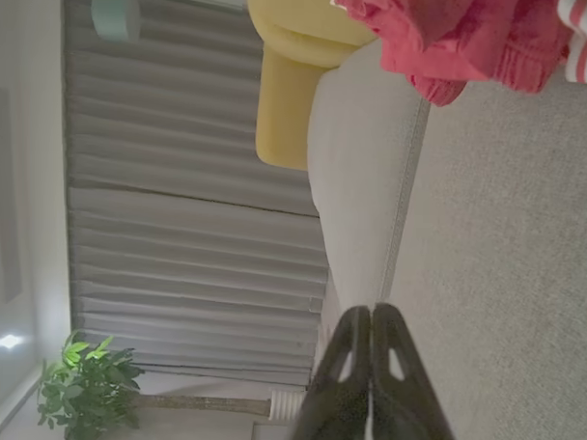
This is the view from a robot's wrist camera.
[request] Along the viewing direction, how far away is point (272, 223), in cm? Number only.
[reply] 407.3
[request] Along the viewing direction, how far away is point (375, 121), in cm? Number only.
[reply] 77.9
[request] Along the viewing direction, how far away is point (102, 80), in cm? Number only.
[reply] 379.9
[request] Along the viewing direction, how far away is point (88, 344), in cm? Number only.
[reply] 385.9
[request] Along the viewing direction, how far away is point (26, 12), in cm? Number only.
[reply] 359.5
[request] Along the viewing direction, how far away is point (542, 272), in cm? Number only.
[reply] 18.7
